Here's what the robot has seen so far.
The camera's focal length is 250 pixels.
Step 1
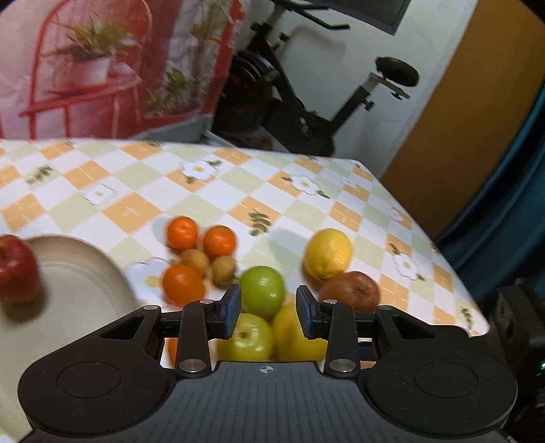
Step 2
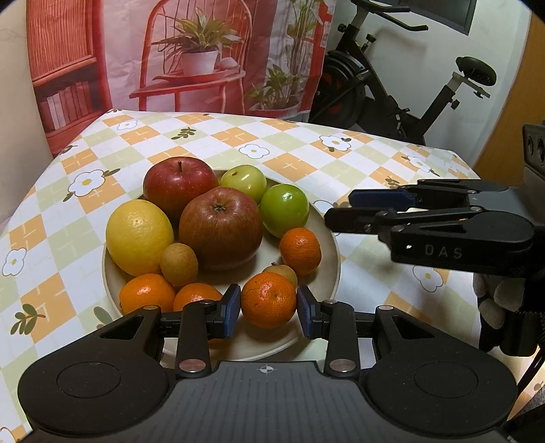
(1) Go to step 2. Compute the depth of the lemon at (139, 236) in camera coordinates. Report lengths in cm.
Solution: 16.2 cm.
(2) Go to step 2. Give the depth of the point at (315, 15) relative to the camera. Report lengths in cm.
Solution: 83.7 cm.
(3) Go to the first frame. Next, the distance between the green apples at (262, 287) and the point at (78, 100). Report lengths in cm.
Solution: 80.5 cm.
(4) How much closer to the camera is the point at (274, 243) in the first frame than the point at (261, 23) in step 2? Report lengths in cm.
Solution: 40.6 cm.
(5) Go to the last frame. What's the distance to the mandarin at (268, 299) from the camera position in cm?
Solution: 14.1 cm.
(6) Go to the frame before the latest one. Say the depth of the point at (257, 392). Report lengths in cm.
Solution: 5.1 cm.
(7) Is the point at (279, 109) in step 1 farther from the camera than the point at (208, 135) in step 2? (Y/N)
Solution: Y.
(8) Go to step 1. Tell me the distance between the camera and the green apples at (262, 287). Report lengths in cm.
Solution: 21.5 cm.
